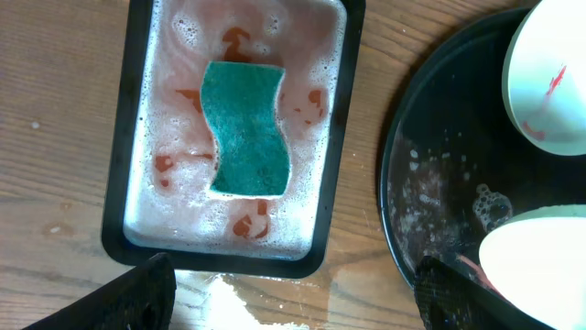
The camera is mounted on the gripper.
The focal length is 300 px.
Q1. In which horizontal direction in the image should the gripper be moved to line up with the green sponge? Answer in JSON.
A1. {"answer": "left"}

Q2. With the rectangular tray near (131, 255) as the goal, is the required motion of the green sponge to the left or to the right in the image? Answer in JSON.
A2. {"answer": "left"}

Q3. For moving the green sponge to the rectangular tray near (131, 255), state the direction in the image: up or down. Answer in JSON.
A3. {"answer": "down"}

